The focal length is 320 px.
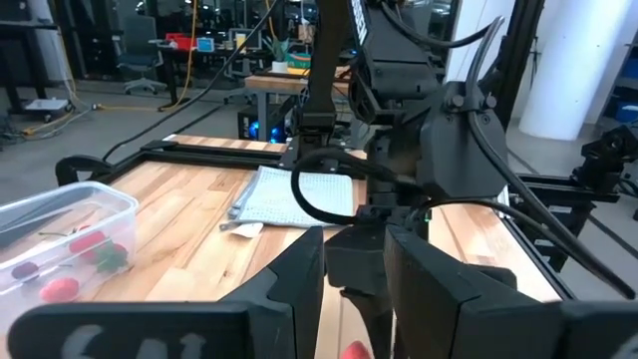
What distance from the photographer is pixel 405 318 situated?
0.086 meters

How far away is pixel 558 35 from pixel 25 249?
5375mm

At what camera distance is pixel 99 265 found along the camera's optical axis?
14.53 inches

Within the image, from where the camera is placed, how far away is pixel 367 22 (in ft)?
0.938

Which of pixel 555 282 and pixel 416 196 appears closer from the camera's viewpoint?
pixel 416 196

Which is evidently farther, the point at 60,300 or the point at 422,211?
the point at 60,300

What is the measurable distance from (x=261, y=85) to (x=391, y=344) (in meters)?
1.920

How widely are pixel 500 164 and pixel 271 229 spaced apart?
0.382 metres

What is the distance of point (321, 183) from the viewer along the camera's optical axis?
25.60 inches

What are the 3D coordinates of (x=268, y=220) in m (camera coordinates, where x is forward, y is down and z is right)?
(0.526, 0.060, -0.087)

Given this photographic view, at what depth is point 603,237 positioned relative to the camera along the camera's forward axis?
2.279 metres

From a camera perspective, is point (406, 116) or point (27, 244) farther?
point (27, 244)

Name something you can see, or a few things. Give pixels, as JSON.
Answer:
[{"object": "clear tupperware", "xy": [60, 234]}]

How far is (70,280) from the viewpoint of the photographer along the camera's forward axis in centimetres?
34.3

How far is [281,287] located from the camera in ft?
0.211

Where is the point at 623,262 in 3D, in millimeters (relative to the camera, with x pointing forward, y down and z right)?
(2027, 500, 1907)

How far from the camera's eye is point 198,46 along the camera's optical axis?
4090 mm

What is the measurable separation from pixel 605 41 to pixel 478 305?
5.442 m
